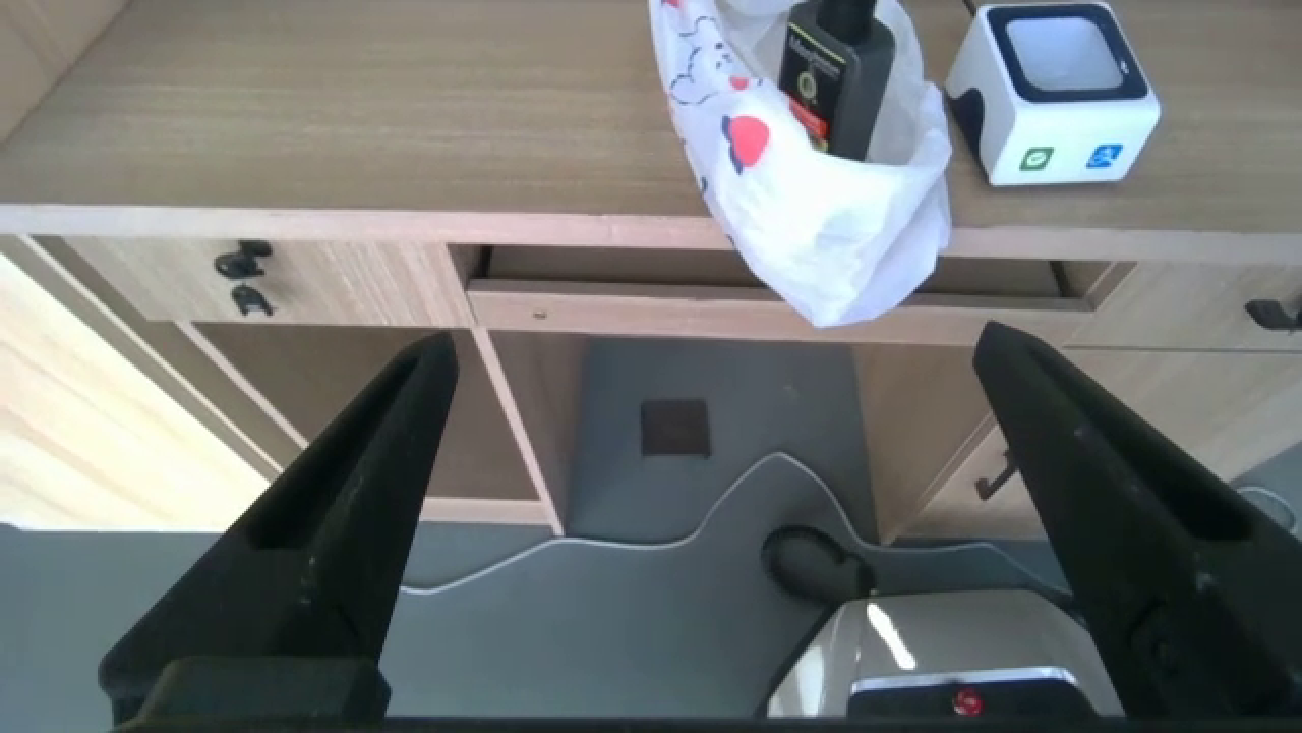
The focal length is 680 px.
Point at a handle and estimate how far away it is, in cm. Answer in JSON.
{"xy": [987, 487], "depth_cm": 75.9}
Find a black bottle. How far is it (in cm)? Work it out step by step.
Location: (839, 53)
Opposite edges: (781, 65), (885, 83)
Apparent span = √((885 − 781)² + (83 − 65)²) = 106 px
Actual span ≈ 6.4 cm
Depth = focal length × actual span ÷ apparent span = 680 × 6.4 ÷ 106 = 41.1 cm
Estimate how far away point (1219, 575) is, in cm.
7.6
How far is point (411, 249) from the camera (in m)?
0.488
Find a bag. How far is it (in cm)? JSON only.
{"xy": [835, 222], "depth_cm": 34.3}
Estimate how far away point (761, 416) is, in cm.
114.1
